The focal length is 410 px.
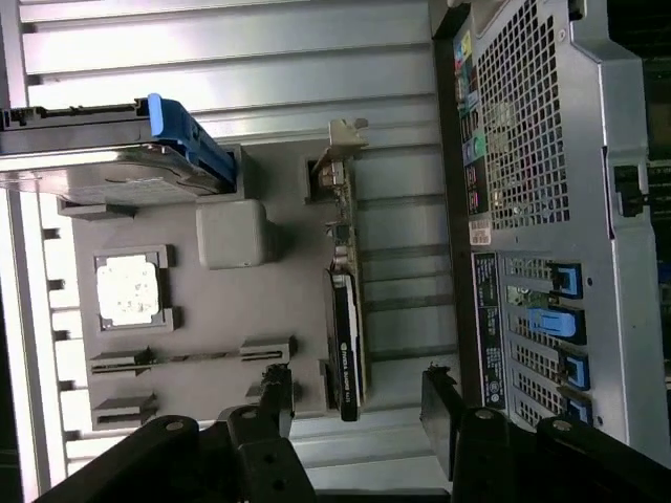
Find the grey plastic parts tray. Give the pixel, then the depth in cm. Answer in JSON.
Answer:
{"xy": [278, 304], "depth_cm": 31.8}

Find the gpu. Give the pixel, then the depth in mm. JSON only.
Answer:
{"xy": [346, 335], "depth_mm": 244}

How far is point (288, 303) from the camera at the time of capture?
12.54 inches

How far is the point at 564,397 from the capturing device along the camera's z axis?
194 millimetres

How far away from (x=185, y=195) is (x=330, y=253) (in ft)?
0.371

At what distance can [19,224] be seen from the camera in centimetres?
31.8

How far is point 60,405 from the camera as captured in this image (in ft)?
1.059

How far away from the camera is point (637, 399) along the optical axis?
0.157 meters

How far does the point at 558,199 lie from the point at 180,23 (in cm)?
30.2

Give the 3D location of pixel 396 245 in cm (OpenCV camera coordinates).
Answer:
(4.9, -0.9, 32.5)

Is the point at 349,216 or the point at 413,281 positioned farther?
the point at 413,281

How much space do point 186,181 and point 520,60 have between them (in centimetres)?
19.1

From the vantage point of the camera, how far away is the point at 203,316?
0.316 meters

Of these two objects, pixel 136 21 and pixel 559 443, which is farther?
pixel 136 21

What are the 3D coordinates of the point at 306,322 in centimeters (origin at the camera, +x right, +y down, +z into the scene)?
(-2.1, 5.1, 31.9)

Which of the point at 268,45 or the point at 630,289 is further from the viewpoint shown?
the point at 268,45

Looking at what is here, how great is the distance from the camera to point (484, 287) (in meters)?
0.310

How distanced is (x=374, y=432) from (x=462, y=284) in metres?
0.136

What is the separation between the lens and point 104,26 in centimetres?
31.9
